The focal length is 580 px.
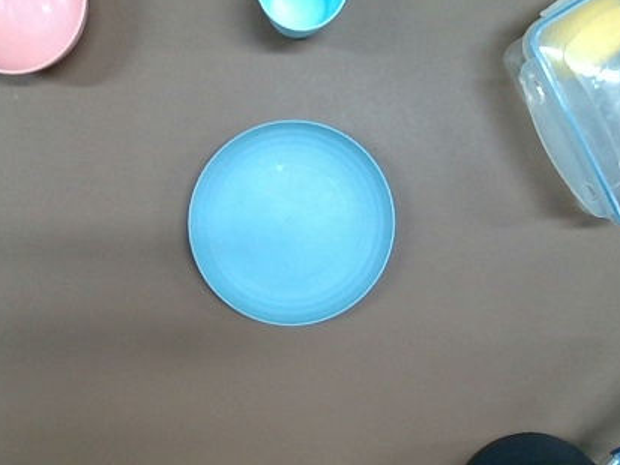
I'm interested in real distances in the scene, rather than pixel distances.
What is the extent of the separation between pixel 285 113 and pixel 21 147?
26.4 centimetres

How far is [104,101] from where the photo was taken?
0.563 m

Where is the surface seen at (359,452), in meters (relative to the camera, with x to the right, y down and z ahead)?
(0.053, 0.237, 0.616)

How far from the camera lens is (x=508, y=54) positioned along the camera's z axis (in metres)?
0.581

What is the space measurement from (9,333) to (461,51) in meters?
0.535

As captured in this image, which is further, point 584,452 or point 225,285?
point 584,452

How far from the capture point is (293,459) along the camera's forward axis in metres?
0.612

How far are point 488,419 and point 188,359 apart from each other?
12.82 inches

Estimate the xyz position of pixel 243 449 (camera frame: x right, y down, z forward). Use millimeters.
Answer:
(-71, 234, 607)

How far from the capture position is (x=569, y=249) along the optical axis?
0.609 m

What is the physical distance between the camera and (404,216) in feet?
1.954

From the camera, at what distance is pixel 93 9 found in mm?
555

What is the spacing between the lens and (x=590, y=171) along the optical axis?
53.6 centimetres

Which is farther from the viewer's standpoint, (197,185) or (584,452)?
(584,452)

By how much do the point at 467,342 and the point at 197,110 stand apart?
0.363 m

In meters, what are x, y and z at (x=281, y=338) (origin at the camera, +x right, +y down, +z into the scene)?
(-0.030, 0.111, 0.600)

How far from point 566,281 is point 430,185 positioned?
17.3cm

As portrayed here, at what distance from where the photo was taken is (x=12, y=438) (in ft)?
1.924

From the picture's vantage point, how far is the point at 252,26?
1.859 ft

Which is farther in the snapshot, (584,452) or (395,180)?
(584,452)

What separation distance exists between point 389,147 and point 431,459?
13.19 inches
